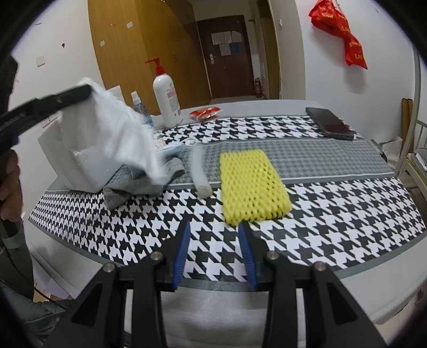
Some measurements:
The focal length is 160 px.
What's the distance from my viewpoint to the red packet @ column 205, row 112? 0.391 m
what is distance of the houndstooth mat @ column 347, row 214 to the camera 0.138 m
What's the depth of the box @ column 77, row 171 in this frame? 0.219 m
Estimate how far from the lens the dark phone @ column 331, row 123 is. 0.277 m
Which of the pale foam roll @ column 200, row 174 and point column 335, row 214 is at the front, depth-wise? point column 335, row 214
